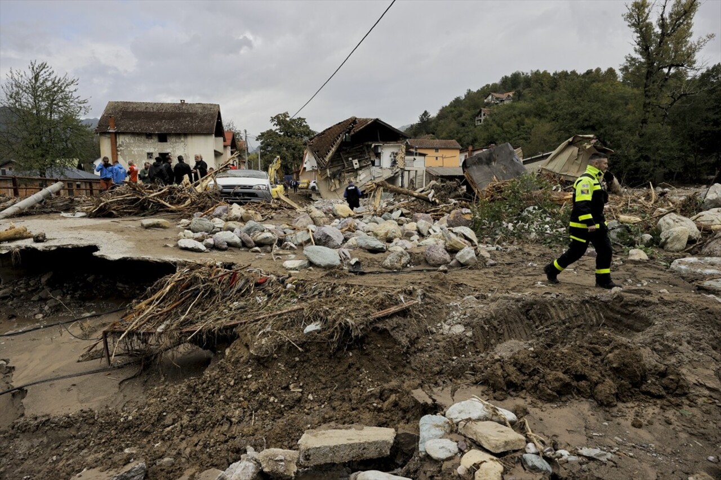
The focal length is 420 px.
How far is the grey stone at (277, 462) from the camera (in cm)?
263.1
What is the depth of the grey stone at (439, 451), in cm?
238.5
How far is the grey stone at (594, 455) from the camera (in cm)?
229.7
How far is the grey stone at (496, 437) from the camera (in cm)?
236.9
